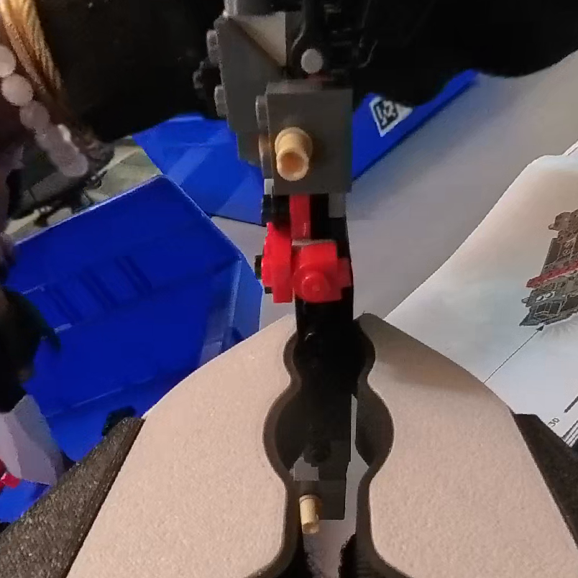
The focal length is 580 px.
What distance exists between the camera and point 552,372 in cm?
22.7

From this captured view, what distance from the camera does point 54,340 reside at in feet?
0.900

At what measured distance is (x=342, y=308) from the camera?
11.2 cm

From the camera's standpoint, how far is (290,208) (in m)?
0.101

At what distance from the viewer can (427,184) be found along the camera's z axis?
1.395ft

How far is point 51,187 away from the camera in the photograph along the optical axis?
2597 millimetres

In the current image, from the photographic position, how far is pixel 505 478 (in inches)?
3.07

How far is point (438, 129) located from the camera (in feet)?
1.636

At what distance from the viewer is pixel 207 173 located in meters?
0.504
